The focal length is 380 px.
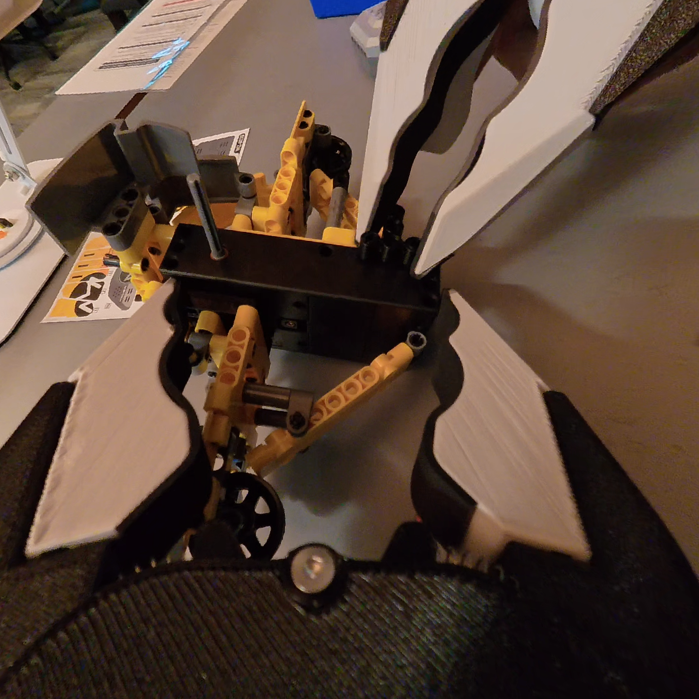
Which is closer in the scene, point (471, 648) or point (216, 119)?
point (471, 648)

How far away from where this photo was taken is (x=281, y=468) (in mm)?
179

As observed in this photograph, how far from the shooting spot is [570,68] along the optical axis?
0.341 feet

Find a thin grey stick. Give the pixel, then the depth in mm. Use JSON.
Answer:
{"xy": [205, 217], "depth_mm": 122}

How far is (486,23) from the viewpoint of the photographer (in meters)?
0.12

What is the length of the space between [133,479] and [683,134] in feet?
0.98

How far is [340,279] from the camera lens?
5.46 inches

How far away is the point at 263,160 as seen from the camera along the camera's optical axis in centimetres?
29.2

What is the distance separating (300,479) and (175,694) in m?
0.13

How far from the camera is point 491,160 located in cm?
11.5

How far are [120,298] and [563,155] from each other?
0.27m

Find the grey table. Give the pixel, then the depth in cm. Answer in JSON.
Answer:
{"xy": [603, 316], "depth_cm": 18.1}

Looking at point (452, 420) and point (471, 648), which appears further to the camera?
point (452, 420)

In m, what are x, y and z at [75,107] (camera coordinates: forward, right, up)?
(0.428, -0.342, 0.301)

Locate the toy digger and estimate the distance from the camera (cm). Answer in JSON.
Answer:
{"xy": [298, 281], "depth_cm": 13.7}

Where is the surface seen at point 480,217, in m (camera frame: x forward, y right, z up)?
(0.124, 0.041, 0.043)

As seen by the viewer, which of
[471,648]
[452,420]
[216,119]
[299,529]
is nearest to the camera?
[471,648]

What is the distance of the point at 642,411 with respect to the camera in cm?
16.1

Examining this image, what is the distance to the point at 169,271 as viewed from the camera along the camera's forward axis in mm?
133

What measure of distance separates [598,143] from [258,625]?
0.28 meters
